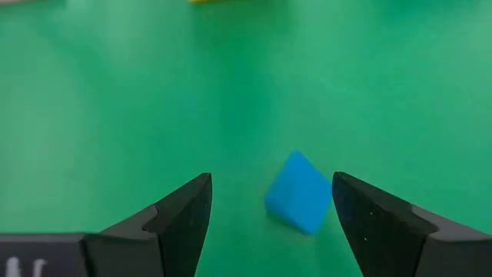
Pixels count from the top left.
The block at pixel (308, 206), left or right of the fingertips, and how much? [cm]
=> right 2.4
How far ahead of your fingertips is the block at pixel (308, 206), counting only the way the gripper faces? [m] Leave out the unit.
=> 0.024
